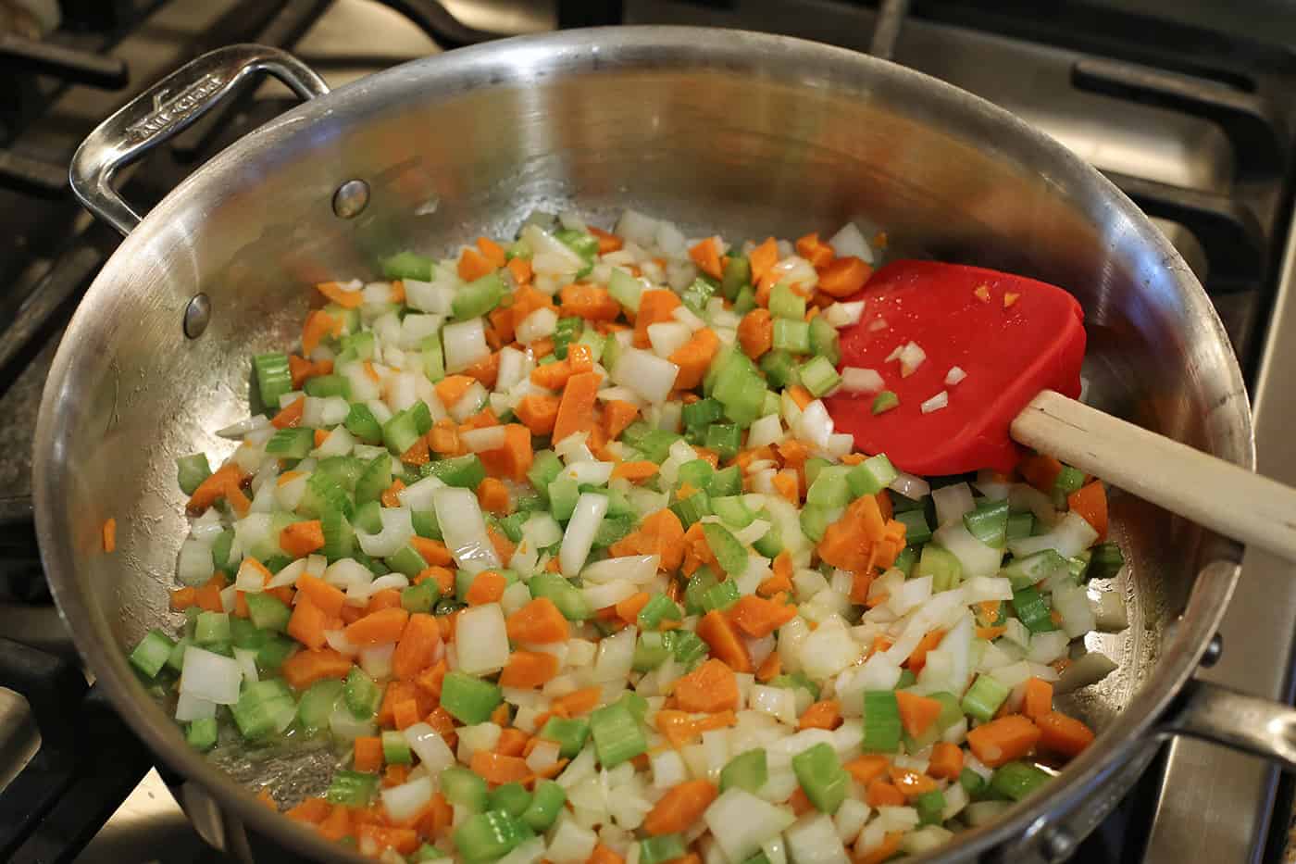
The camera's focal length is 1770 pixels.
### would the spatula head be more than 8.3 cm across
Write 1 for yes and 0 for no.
0

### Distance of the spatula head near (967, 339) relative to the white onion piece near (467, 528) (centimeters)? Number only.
14.5

